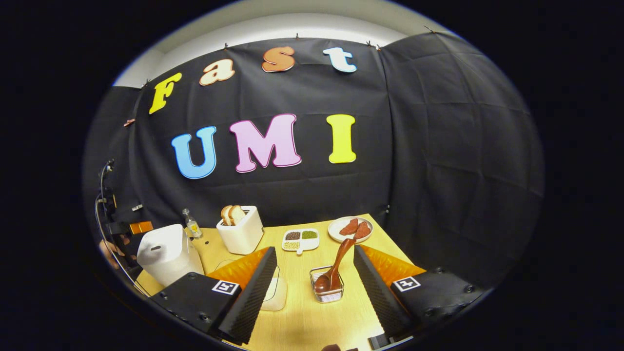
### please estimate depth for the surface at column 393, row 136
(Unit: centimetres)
It's roughly 86.7 centimetres from the lens.

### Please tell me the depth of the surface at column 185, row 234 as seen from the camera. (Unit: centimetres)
Close to 41.8 centimetres.

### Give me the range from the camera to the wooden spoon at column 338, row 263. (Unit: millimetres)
Roughly 329 millimetres.

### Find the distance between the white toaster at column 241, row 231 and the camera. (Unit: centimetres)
Approximately 51.9 centimetres.

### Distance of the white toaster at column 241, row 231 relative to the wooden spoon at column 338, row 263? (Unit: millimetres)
Roughly 384 millimetres in a straight line.

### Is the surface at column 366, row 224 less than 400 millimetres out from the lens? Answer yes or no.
no

